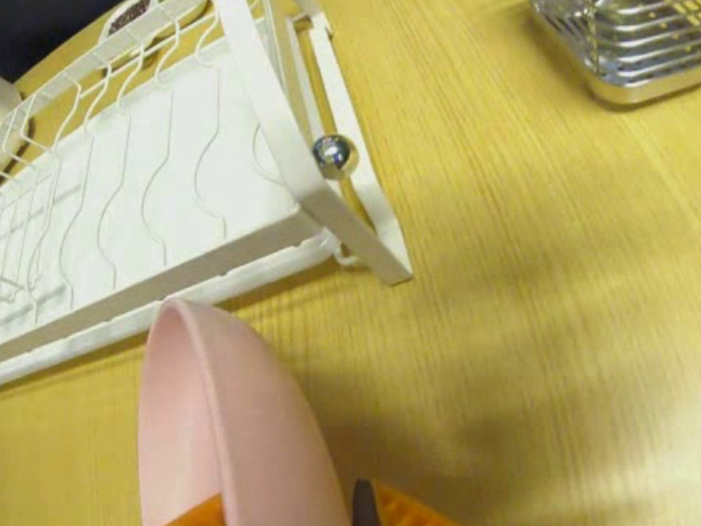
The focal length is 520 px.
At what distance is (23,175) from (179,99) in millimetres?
211

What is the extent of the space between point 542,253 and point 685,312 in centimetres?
6.6

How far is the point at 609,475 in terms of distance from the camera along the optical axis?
154 millimetres

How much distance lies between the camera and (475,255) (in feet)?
0.72

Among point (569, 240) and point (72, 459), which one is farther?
point (72, 459)

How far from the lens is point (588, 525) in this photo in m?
0.15

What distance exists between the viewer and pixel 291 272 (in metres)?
0.24

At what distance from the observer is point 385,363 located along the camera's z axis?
0.702 ft

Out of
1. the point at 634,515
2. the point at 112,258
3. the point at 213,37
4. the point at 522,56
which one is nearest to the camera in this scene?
the point at 634,515

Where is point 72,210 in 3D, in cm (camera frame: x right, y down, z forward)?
(-21.6, -4.9, 36.7)

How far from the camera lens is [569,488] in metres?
0.16

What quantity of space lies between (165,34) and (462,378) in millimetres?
431

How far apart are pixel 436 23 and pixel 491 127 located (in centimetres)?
11.6

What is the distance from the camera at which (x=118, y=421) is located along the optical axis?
0.27m

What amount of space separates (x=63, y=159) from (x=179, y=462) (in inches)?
13.59

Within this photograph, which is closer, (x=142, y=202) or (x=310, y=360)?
(x=310, y=360)

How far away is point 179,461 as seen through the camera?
0.676ft

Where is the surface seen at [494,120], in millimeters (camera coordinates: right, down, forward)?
(73, -82, 249)

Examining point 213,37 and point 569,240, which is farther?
point 213,37

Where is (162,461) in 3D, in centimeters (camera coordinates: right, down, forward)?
(-8.4, 10.2, 20.9)

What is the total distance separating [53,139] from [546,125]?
1.468 feet

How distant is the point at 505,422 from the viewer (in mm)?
181

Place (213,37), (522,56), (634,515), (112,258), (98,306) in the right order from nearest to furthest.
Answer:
(634,515) → (98,306) → (522,56) → (112,258) → (213,37)
